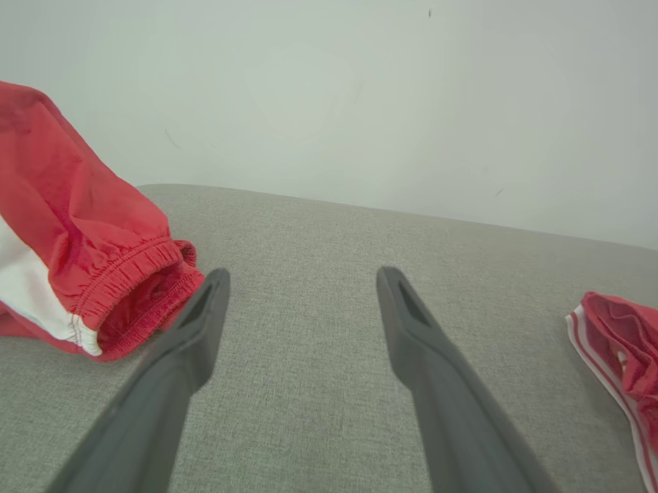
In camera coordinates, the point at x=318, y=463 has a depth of 18.2 cm.
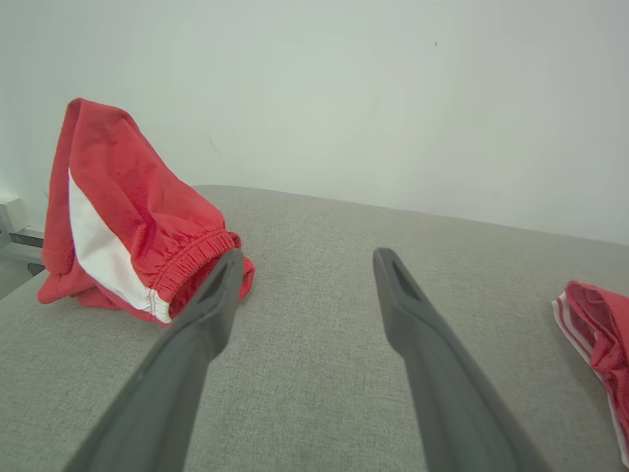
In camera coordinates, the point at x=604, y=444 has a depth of 19.5 cm.
